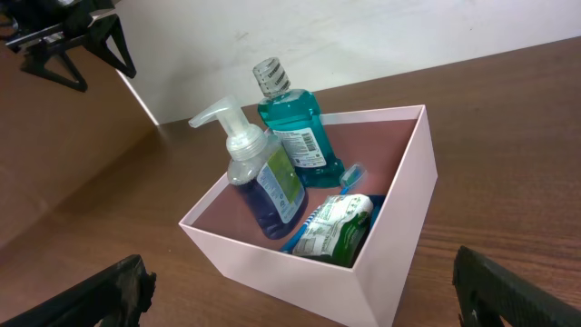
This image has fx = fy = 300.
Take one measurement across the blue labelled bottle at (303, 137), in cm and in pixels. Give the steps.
True span: about 17.3 cm
Opposite edges: (265, 61), (327, 186)
Span in pixels = sqrt((327 - 265)^2 + (186 - 61)^2) = 140 px
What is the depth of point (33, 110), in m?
0.774
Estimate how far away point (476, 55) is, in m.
0.516
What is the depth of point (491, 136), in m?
0.348
